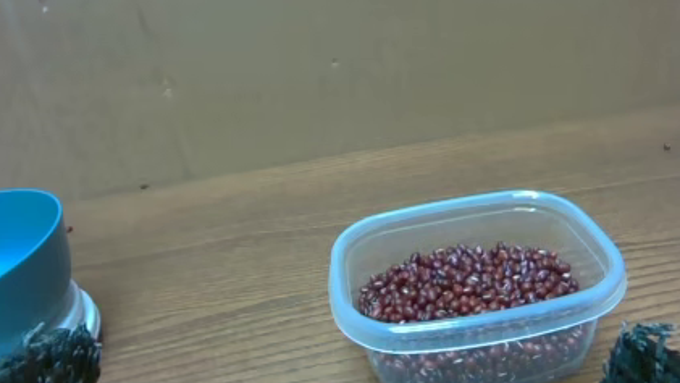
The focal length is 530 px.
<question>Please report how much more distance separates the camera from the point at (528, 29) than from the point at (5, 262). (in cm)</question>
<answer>Roughly 15.6 centimetres</answer>
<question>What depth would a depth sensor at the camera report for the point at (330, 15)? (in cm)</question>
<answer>Roughly 56.0 centimetres</answer>
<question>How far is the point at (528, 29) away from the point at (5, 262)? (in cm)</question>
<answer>Roughly 55.2 centimetres</answer>
